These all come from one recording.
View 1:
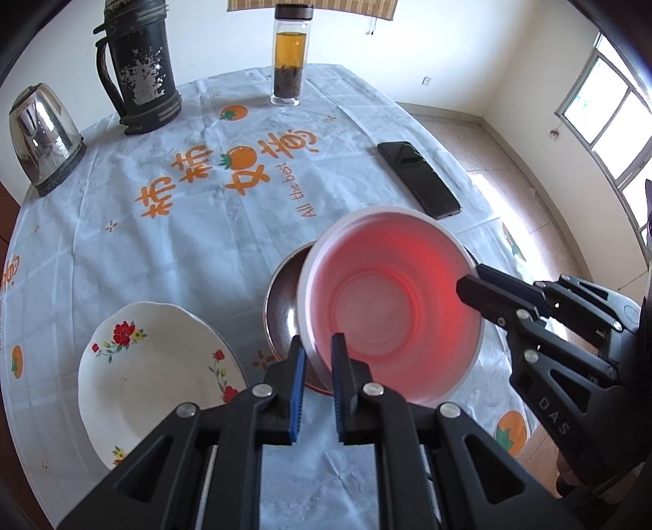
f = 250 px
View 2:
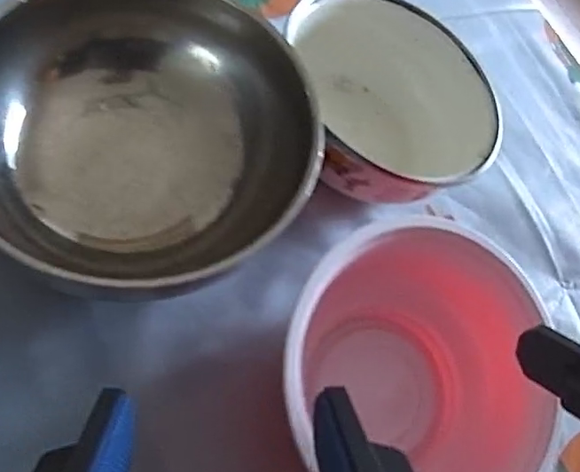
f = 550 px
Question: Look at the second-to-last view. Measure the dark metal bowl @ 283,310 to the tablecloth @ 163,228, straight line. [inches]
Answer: approx 7.6 inches

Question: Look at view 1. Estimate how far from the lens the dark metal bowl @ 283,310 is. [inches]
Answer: Estimated at 7.7 inches.

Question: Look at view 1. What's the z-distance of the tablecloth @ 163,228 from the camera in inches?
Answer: Depth: 10.1 inches.

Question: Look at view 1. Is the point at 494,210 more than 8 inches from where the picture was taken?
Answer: yes

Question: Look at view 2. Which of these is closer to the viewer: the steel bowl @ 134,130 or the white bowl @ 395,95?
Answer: Looks like the steel bowl.

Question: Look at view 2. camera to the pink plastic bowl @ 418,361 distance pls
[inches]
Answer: Roughly 9.0 inches from the viewpoint.

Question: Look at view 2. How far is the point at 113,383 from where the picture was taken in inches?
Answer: About 7.3 inches.

